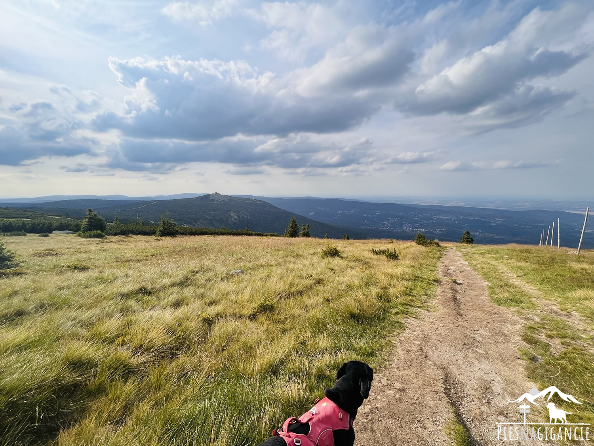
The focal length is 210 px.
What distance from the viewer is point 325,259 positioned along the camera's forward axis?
1353 cm

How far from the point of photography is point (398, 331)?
539cm

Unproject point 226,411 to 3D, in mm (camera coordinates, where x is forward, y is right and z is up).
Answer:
(2822, -942, -2511)

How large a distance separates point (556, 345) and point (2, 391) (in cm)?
945

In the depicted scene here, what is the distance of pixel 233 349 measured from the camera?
169 inches

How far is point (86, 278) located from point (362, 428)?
1059cm

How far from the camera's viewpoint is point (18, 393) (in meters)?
2.57

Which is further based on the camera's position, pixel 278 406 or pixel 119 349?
pixel 119 349

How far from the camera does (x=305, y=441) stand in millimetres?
2078

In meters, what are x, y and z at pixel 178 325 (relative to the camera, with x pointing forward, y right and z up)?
(5.14, -2.89, -2.48)

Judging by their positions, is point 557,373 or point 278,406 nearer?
point 278,406

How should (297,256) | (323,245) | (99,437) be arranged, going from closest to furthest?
(99,437) → (297,256) → (323,245)

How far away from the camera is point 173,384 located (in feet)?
11.0

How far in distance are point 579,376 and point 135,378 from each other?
7539mm

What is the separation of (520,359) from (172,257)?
16.4 metres

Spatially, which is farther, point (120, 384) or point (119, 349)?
point (119, 349)

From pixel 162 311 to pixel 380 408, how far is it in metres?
5.52

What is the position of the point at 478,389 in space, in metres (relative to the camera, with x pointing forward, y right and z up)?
(3.57, 3.07, -2.80)

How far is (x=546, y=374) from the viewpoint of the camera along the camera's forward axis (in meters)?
3.80

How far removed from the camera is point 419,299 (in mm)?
7359

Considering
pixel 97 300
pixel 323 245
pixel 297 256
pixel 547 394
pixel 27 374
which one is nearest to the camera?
pixel 27 374

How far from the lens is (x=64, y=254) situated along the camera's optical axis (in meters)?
15.3

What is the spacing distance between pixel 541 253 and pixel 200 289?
21590 millimetres
